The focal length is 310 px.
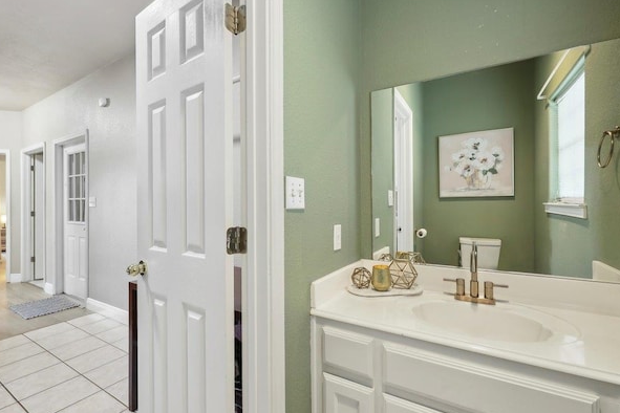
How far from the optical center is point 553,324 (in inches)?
42.0

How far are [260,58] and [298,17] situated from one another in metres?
0.29

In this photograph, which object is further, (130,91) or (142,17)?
(130,91)

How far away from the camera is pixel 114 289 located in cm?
340

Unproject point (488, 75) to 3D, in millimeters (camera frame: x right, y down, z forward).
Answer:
(785, -577, 1361)

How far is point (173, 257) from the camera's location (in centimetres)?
122

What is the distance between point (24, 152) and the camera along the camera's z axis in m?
4.82

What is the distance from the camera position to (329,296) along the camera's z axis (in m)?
1.30

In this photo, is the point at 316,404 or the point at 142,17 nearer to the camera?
the point at 316,404

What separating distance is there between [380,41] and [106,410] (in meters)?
2.63

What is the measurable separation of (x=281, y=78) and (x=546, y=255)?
4.15 ft

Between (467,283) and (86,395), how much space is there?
7.94 ft

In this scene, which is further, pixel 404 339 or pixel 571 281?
pixel 571 281

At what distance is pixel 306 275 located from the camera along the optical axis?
1194 mm

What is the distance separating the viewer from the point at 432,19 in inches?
56.6

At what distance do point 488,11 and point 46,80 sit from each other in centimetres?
485

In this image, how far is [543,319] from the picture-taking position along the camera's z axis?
1.11m

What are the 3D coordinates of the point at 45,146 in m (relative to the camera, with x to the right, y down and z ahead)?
(-3.82, -0.87, 4.42)

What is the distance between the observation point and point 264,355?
101 cm

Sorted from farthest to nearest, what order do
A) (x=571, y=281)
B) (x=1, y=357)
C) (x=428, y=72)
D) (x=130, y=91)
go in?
(x=130, y=91)
(x=1, y=357)
(x=428, y=72)
(x=571, y=281)

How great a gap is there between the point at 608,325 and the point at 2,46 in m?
4.95

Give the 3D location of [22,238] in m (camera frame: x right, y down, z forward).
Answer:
(-4.57, 0.51, 4.86)

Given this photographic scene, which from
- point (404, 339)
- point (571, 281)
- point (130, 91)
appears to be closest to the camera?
point (404, 339)
